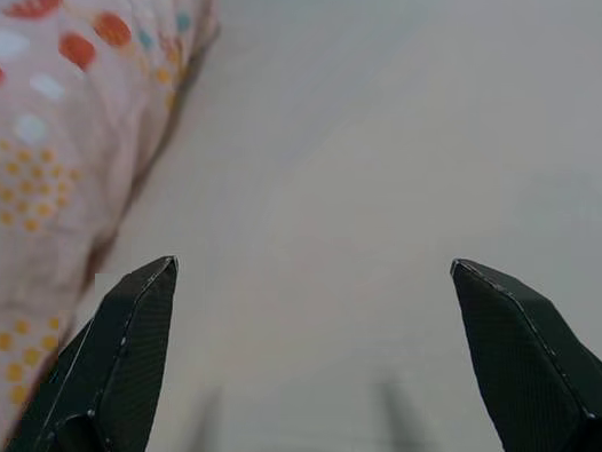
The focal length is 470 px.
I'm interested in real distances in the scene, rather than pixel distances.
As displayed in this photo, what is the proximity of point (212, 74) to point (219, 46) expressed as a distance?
0.224ft

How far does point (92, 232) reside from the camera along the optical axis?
0.311m

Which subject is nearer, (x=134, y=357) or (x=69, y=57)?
(x=134, y=357)

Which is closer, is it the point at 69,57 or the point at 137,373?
the point at 137,373

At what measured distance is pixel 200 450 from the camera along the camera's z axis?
20.3 cm

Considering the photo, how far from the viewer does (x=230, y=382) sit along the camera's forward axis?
0.727 ft

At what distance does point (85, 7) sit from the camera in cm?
35.6

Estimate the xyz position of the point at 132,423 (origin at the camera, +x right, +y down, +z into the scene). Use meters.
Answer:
(-0.028, 0.033, 0.077)

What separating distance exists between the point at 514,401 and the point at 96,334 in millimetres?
73

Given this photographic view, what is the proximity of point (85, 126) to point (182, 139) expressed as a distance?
10.0 centimetres

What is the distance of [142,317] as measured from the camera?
8.4cm

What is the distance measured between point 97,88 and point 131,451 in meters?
0.315

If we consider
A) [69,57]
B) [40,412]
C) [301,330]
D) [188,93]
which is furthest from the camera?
[188,93]

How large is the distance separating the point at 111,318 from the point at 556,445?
2.89 inches

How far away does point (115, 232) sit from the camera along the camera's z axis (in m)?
0.336

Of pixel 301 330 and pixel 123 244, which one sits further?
pixel 123 244

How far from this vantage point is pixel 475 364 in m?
0.103

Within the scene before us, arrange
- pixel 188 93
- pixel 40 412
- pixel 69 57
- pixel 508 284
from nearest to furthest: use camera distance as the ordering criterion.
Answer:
pixel 40 412, pixel 508 284, pixel 69 57, pixel 188 93

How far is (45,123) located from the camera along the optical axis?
29.0 centimetres

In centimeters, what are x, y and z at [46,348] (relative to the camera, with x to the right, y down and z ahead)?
(-14.6, 7.0, 26.2)

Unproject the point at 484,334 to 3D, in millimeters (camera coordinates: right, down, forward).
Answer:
(37, 22, 98)

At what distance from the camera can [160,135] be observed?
397mm

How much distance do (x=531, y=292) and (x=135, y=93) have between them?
0.348m
